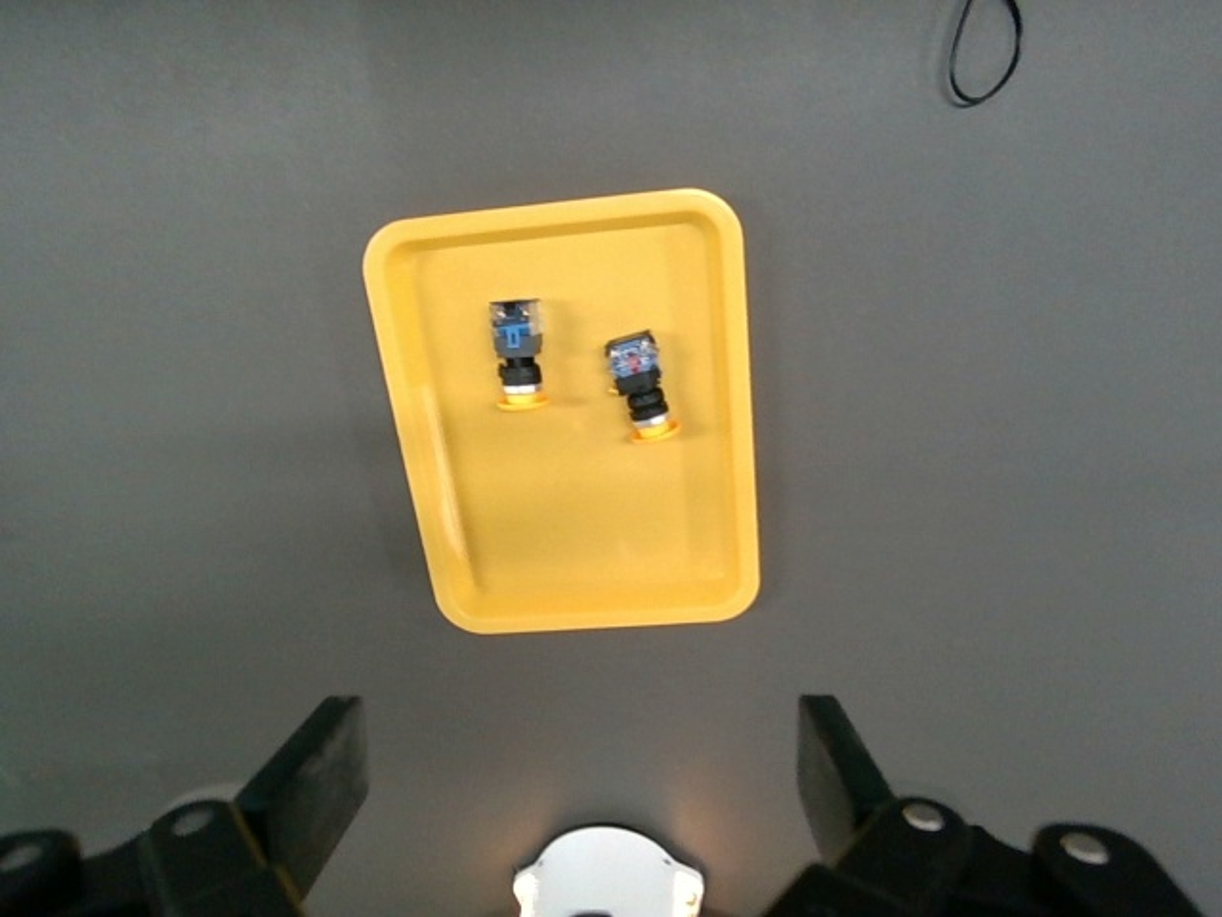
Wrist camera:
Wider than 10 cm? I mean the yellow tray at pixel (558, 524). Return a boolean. true
